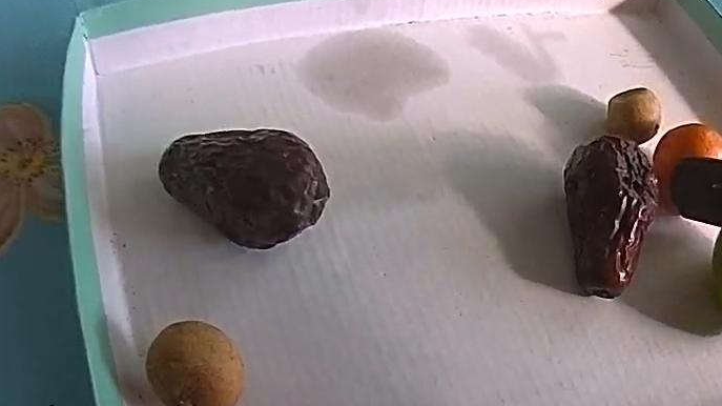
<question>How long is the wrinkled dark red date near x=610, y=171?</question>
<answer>Approximately 53 millimeters</answer>
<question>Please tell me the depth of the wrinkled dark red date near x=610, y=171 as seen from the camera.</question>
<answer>Approximately 204 millimeters</answer>
